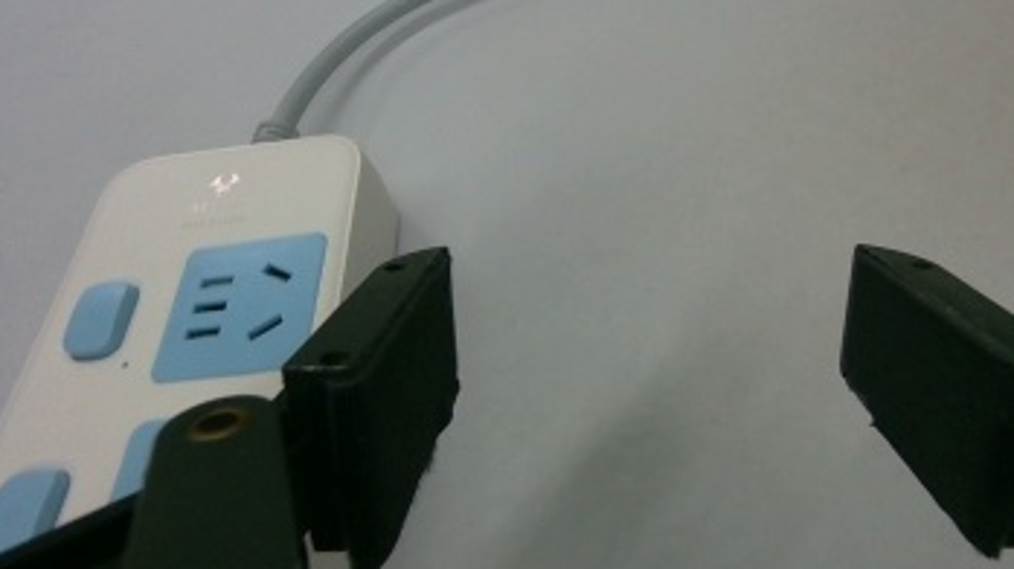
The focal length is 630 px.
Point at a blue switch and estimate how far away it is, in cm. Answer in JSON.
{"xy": [103, 312], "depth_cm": 13.9}
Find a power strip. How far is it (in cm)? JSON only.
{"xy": [236, 236], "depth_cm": 15.0}
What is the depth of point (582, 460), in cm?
14.4
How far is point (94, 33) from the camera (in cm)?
25.2
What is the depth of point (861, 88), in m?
0.198
